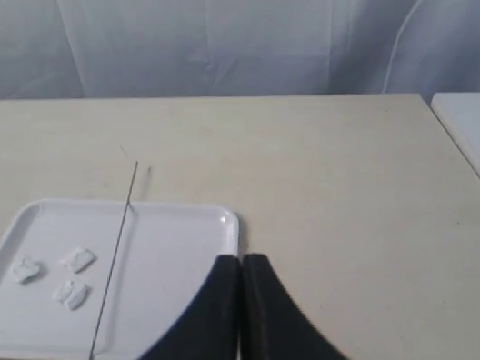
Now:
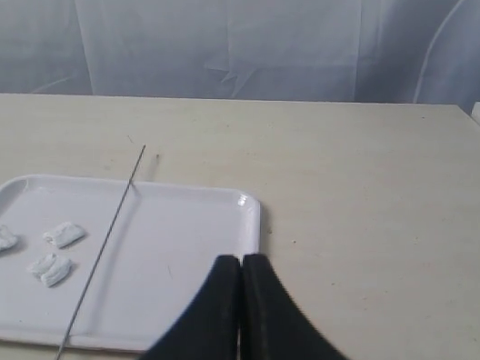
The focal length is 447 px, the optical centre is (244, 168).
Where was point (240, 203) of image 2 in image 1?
[222, 220]
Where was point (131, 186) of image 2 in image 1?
[129, 207]
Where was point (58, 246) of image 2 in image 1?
[74, 271]
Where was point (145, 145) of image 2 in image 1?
[137, 162]
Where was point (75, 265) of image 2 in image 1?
[90, 289]
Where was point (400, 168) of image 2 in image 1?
[361, 172]
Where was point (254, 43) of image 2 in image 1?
[232, 37]
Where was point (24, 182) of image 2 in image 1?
[36, 207]
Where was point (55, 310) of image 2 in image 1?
[79, 331]
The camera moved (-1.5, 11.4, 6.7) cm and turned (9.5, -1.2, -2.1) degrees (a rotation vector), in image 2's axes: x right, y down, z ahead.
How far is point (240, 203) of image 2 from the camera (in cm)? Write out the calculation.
In image 1: (222, 220)
Lens distortion: small
Corrected for the turn = (222, 220) rotated by (-9.5, 1.2, 2.1) degrees = (227, 297)
Parallax in y = 297 − 203 = 94 px
Pixels from centre = 297 − 168 = 129 px
Depth = (focal length × move down − pixels from centre × move ahead) ÷ parallax = (447 × 11.4 − 129 × 6.7) ÷ 94 = (5095.8 − 864.3) ÷ 94 = 4231.5 ÷ 94 = 45.0 cm
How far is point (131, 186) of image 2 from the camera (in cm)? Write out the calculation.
In image 1: (129, 207)
Lens distortion: small
Corrected for the turn = (129, 207) rotated by (-9.5, 1.2, 2.1) degrees = (133, 279)
Parallax in y = 279 − 186 = 93 px
Pixels from centre = 279 − 168 = 111 px
Depth = (focal length × move down − pixels from centre × move ahead) ÷ parallax = (447 × 11.4 − 111 × 6.7) ÷ 93 = (5095.8 − 743.7) ÷ 93 = 4352.1 ÷ 93 = 46.8 cm
